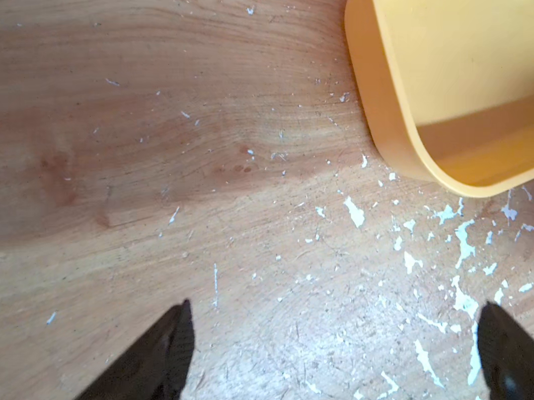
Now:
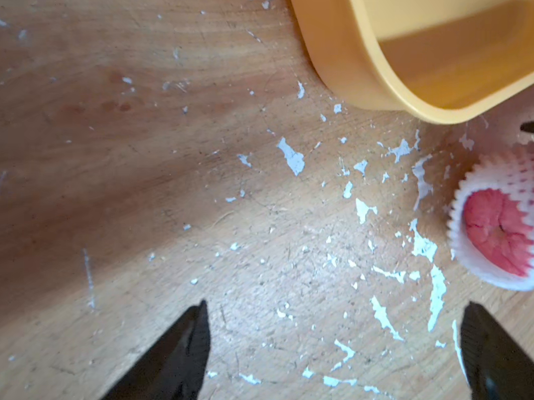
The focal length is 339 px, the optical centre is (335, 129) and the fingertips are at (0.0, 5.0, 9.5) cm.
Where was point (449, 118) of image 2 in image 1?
[478, 193]
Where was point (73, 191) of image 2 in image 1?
[213, 223]
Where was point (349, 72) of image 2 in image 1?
[398, 150]
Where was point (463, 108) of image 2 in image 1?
[491, 185]
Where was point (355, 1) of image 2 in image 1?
[401, 99]
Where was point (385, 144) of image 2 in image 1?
[431, 208]
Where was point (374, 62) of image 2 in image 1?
[414, 146]
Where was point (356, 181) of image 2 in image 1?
[405, 237]
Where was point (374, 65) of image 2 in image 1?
[414, 148]
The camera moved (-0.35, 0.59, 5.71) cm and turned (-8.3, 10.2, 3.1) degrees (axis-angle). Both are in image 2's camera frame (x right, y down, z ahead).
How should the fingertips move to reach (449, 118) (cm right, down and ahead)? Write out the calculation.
Same point in image 1: (478, 193)
Lens distortion: small
Without the rotation = (478, 193) rotated by (8.3, -10.2, -3.1) degrees = (411, 135)
Shift in x = 411 - 449 = -38 px
Pixels from centre = 411 - 335 = 76 px
Depth = (focal length × move right - pixels from centre × move ahead) / shift = (339 × (-0.35) - 76 × 5.71) / (-38) = (-118.65 - 433.96) / (-38) = -552.61 / (-38) = 14.5 cm
Right of the camera = (x - centre x) × depth / focal length = (449 - 335) × 14.5 / 339 = 4.9 cm
Down from the camera = (y - centre y) × depth / focal length = (118 - 129) × 14.5 / 339 = -0.5 cm
Offset = (right, down, depth) - fingertips = (4.9, -0.5, 14.5) - (0.0, 5.0, 9.5) = (4.9, -5.5, 5.0) cm
Between the fingers? no
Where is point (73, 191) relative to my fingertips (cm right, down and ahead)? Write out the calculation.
Same point in image 1: (213, 223)
Lens distortion: small
Without the rotation = (213, 223) rotated by (8.3, -10.2, -3.1) degrees = (149, 186)
Shift in x = 149 - 73 = 76 px
Pixels from centre = 149 - 335 = -186 px
Depth = (focal length × move right - pixels from centre × move ahead) / shift = (339 × (-0.35) - (-186) × 5.71) / 76 = (-118.65 - (-1062.06)) / 76 = 943.41 / 76 = 12.4 cm
Right of the camera ≈ -9.6 cm
Down from the camera ≈ 2.1 cm
Offset = (right, down, depth) - fingertips = (-9.6, 2.1, 12.4) - (0.0, 5.0, 9.5) = (-9.6, -2.9, 2.9) cm
Between the fingers? no
